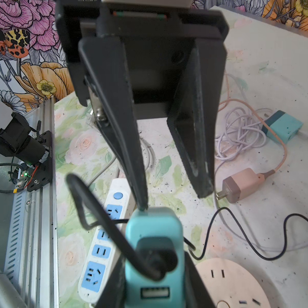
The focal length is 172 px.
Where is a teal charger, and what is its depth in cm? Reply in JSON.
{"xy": [154, 229], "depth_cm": 7.4}
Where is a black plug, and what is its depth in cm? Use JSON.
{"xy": [159, 260], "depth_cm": 6.7}
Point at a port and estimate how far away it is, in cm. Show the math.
Location: (154, 293)
Opposite edges: (140, 293), (169, 292)
Size in the image = √((169 − 140)² + (293 − 292)²) = 29 px
Actual size ≈ 1.2 cm
Distance = focal length × actual size / size in the image = 172 × 1.2 / 29 = 7.1 cm
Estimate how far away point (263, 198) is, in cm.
27.1
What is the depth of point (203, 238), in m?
0.270
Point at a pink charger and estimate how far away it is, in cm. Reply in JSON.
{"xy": [242, 185], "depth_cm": 25.0}
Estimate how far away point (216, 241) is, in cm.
26.3
